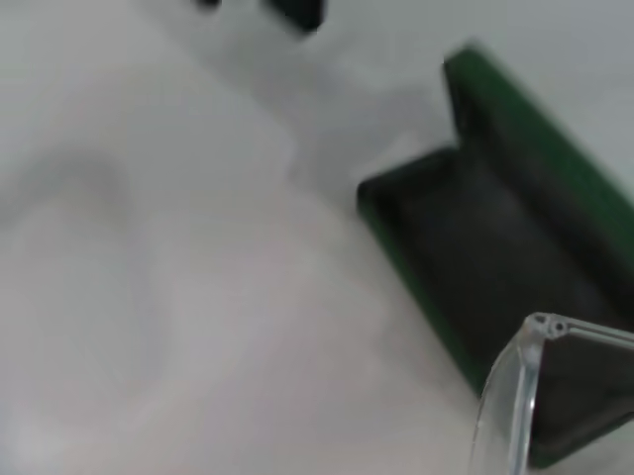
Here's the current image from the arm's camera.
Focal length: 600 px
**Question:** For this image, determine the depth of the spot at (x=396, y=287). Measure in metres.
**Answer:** Approximately 0.304 metres

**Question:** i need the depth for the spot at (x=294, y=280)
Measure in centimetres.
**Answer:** Approximately 30.8 centimetres

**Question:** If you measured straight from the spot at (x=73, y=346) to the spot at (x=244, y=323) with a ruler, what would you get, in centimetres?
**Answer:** Approximately 8.3 centimetres

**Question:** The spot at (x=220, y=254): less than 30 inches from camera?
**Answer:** Yep

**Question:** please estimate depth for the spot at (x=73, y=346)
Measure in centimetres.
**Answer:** Approximately 29.5 centimetres

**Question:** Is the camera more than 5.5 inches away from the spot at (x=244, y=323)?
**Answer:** Yep

